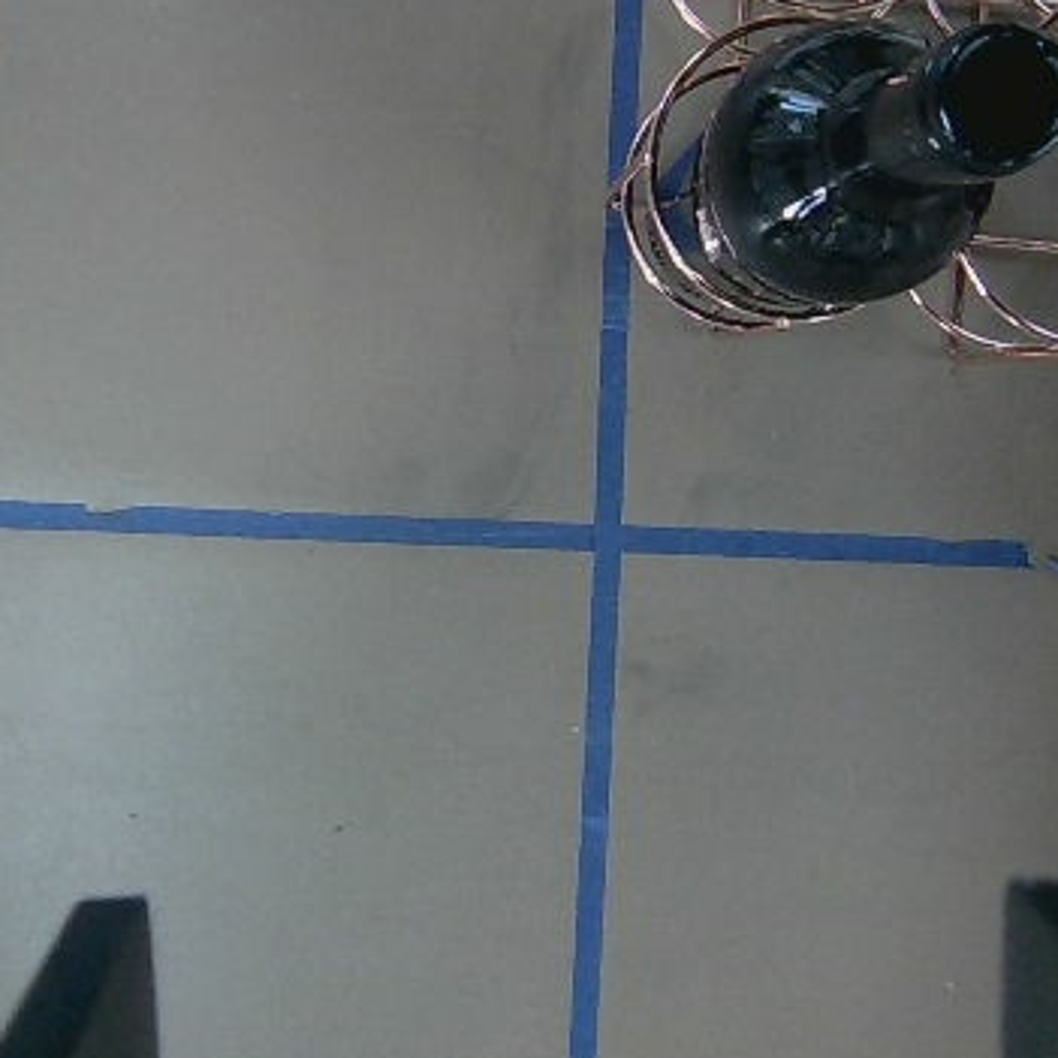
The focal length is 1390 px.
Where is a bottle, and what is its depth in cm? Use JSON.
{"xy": [857, 149], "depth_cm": 30.6}
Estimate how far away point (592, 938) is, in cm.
50.6
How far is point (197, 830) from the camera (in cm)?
50.6
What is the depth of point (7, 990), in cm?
50.6
